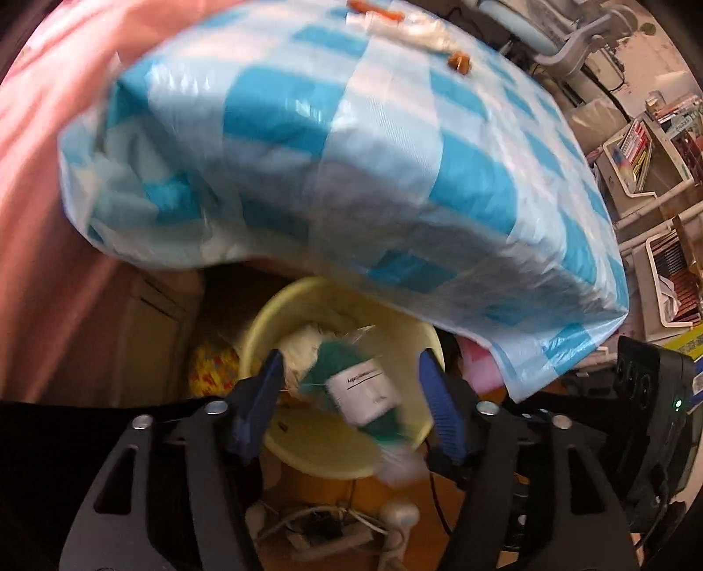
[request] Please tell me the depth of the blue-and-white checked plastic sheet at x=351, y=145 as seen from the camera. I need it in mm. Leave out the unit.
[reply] 120
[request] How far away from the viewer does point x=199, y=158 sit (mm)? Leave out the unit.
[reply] 147
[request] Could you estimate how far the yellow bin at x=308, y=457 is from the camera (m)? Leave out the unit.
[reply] 0.225
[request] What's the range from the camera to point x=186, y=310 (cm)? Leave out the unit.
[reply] 34.0
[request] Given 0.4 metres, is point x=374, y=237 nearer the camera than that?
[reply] yes
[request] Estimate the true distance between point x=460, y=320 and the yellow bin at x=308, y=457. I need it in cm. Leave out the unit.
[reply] 21.8
